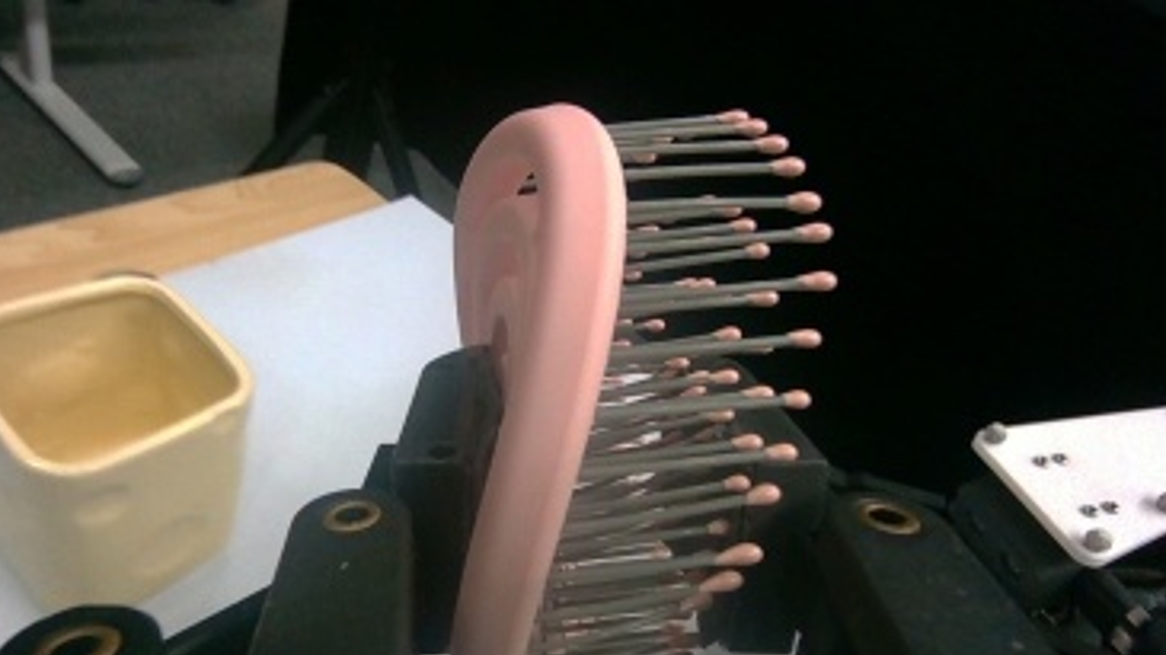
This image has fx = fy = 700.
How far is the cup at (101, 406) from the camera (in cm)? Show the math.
Actual size ≈ 12.9 cm
Edge pixels: (68, 288), (155, 593)
Size in the image = √((155 - 68)² + (593 - 288)²) = 317 px
Depth = focal length · actual size / size in the image = 700 · 12.9 / 317 = 28.5 cm
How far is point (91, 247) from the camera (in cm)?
45.8
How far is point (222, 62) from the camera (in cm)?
192.8
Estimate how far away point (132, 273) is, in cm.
42.1
